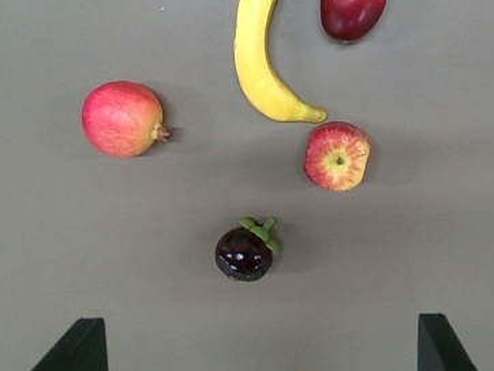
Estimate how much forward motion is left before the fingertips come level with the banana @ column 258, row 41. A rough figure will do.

14 inches

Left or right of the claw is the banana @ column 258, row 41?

left

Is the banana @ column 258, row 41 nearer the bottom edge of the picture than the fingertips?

no

